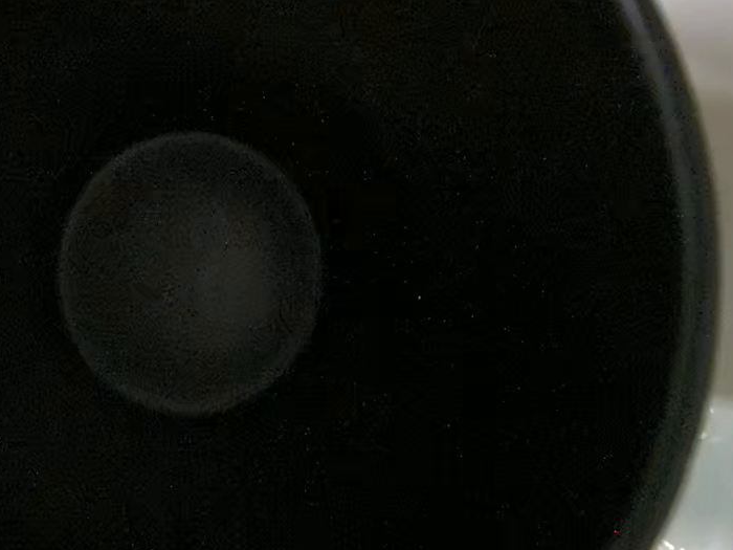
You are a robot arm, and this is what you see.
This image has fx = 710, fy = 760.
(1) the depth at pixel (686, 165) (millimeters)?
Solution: Close to 70 mm.
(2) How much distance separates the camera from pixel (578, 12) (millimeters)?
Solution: I'd estimate 73 mm.
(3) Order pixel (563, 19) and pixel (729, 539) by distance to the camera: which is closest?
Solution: Pixel (563, 19) is nearer the lens.
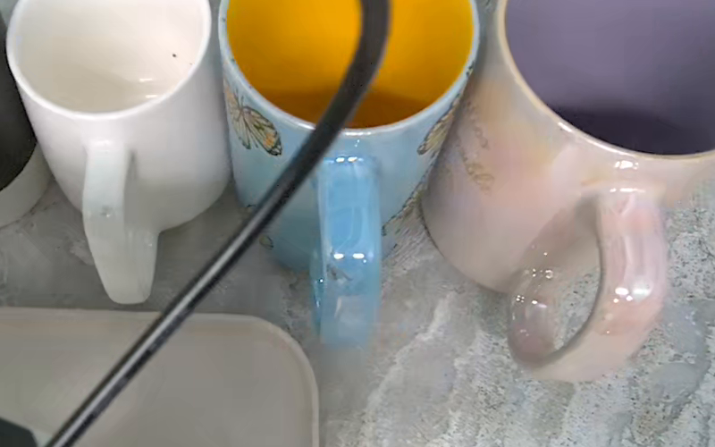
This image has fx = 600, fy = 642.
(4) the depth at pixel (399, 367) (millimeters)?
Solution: Close to 273 mm.
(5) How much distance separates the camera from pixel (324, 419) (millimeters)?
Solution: I'd estimate 259 mm.
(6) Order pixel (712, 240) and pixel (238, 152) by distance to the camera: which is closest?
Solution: Pixel (238, 152) is nearer the lens.
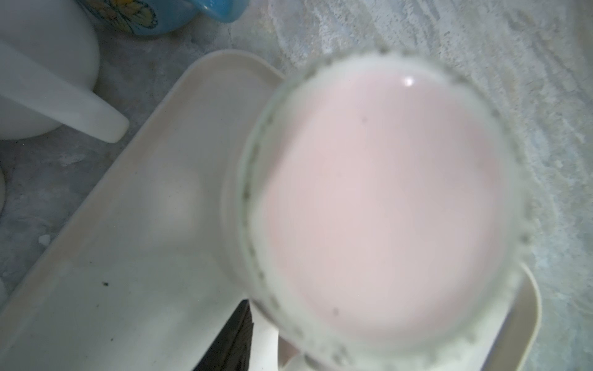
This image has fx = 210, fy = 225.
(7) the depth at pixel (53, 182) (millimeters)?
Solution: Close to 125 mm.
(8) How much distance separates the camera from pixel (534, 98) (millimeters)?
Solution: I'd estimate 162 mm.
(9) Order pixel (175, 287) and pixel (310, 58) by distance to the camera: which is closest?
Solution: Pixel (175, 287) is nearer the lens.
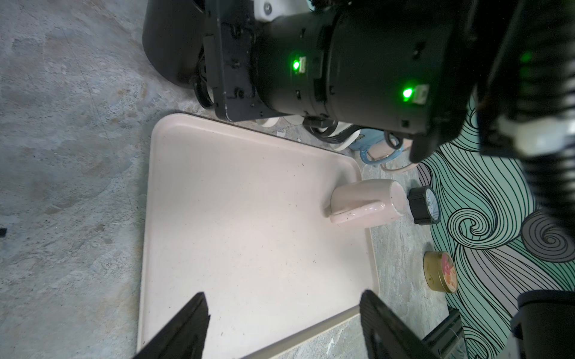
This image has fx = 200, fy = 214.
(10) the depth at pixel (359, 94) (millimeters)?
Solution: Close to 94 mm.
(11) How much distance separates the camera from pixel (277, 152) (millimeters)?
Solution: I'd estimate 322 mm.
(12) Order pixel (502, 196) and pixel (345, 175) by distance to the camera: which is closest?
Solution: Pixel (345, 175) is nearer the lens.
